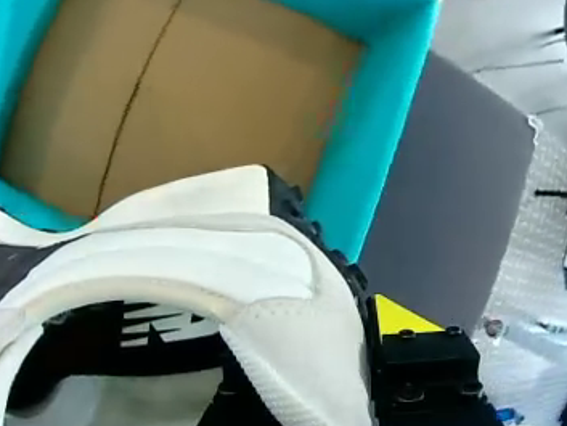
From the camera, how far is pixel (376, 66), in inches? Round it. 11
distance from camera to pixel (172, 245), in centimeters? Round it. 8
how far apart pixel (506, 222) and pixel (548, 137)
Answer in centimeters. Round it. 147
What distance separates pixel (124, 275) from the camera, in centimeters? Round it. 7
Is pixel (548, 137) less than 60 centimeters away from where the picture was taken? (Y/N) N.
